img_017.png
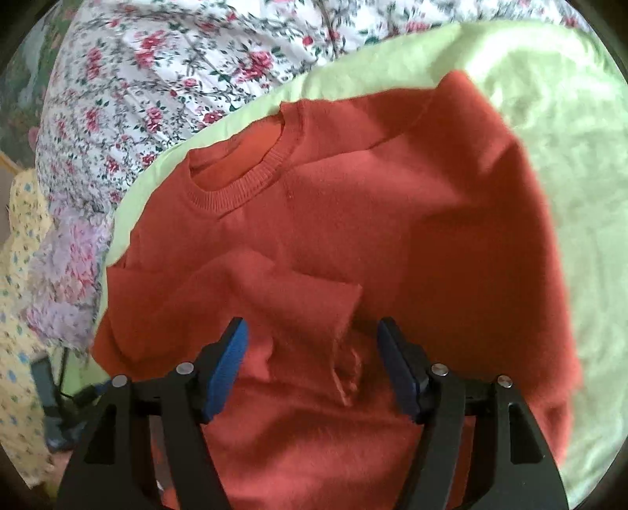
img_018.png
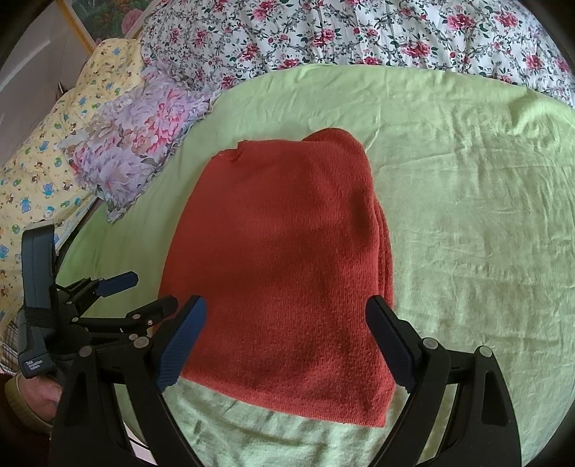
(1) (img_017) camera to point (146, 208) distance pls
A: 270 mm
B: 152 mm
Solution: A
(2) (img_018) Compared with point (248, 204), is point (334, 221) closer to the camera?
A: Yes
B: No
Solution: A
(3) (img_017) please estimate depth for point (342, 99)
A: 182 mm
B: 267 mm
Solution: A
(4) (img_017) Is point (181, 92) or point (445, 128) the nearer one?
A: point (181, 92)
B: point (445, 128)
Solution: B
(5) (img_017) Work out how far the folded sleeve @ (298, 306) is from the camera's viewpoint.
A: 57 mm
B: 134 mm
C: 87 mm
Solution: B
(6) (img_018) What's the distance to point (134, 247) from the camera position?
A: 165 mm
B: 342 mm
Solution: B
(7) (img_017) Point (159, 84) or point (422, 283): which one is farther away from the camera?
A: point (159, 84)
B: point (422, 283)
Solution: A
